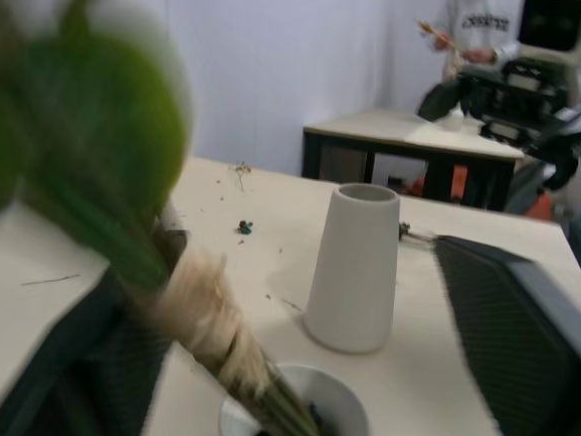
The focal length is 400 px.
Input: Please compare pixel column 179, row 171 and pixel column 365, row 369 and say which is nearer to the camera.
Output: pixel column 179, row 171
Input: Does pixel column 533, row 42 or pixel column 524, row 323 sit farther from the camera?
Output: pixel column 533, row 42
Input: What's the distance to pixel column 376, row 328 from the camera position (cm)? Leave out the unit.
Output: 35.2
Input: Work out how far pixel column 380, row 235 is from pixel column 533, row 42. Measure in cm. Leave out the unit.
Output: 17.3
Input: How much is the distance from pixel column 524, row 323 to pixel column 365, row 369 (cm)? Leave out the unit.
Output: 29.6
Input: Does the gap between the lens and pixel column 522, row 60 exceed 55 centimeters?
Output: no
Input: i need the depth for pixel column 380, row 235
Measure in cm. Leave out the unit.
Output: 32.8
